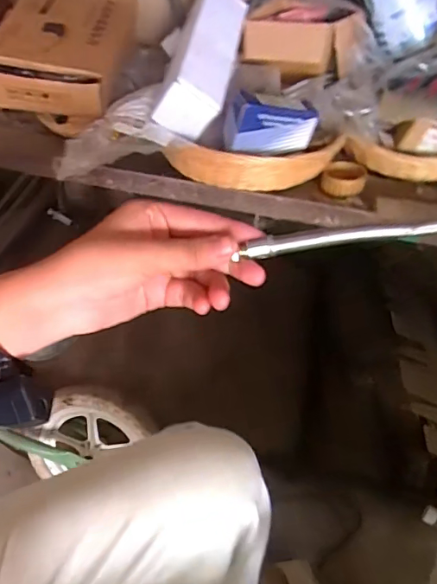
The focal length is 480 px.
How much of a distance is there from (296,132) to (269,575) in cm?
59.9

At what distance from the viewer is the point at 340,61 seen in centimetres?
63.4

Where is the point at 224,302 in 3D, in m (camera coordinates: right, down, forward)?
(0.001, 0.008, 0.297)

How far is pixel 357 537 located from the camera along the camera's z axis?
90.0cm

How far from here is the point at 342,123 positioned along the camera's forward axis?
592 mm

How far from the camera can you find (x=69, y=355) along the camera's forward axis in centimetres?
120.8

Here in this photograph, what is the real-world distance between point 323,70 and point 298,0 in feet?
0.384

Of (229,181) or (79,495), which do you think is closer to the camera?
(79,495)

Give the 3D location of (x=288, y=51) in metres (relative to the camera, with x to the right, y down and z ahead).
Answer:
(0.073, -0.276, 0.634)

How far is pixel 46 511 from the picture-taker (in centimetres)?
36.3

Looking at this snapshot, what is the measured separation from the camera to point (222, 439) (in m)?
0.406

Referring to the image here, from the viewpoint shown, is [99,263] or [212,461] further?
[212,461]

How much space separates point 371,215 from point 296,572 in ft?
1.893

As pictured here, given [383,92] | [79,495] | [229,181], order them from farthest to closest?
1. [383,92]
2. [229,181]
3. [79,495]

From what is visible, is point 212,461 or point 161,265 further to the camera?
point 212,461

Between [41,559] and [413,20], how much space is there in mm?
681

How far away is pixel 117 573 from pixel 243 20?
0.597 meters

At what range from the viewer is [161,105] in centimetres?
51.6

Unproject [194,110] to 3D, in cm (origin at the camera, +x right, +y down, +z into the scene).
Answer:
(-3.0, -17.7, 51.6)

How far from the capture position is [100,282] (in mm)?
284

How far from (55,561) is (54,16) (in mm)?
587

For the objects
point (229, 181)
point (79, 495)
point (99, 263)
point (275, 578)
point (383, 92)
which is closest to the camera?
point (99, 263)

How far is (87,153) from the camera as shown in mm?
530
